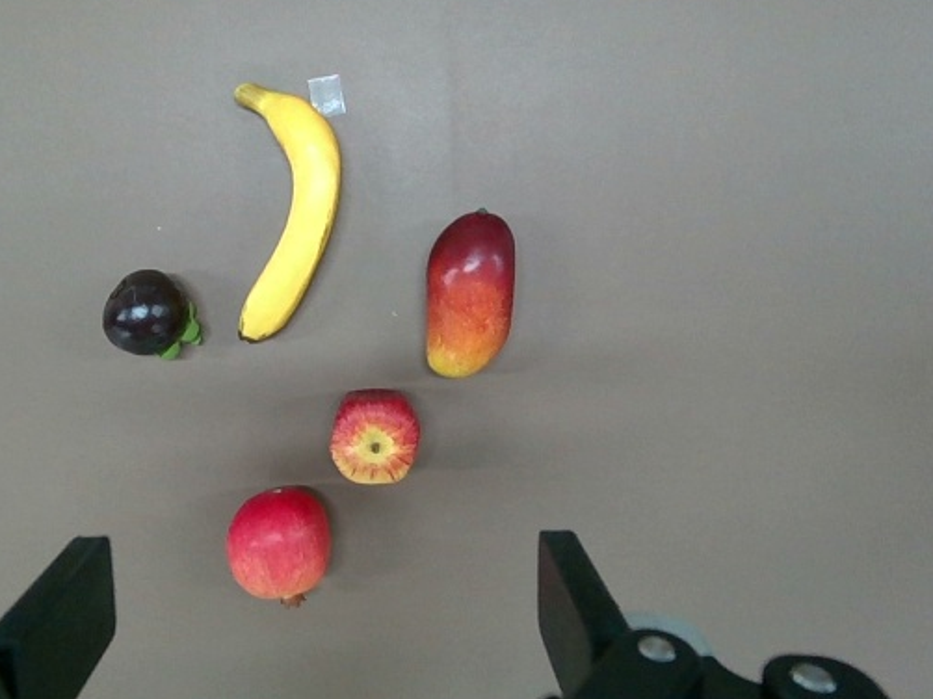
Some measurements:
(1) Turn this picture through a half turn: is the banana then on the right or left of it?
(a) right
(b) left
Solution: (a)
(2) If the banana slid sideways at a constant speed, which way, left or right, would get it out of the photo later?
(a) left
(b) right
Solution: (b)
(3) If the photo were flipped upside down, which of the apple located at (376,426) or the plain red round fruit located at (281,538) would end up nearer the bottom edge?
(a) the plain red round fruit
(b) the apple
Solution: (b)
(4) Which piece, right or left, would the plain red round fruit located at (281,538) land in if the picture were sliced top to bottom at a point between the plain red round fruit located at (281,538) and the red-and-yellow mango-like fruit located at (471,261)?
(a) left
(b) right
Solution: (a)
